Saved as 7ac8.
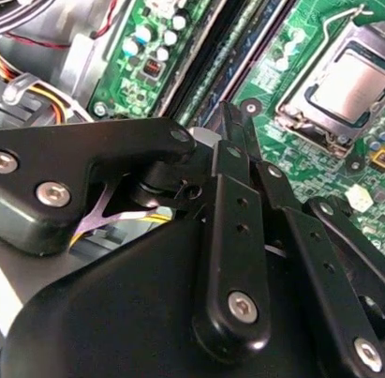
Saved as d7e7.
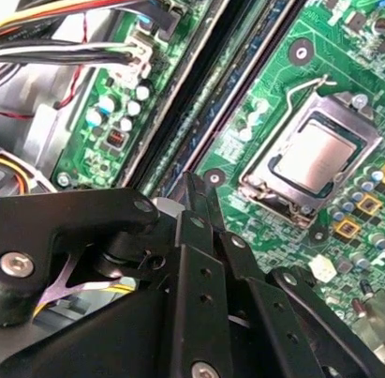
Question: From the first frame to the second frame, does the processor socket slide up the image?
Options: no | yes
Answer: no

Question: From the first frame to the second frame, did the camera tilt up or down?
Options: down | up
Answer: up

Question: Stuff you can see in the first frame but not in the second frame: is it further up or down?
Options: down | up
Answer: down

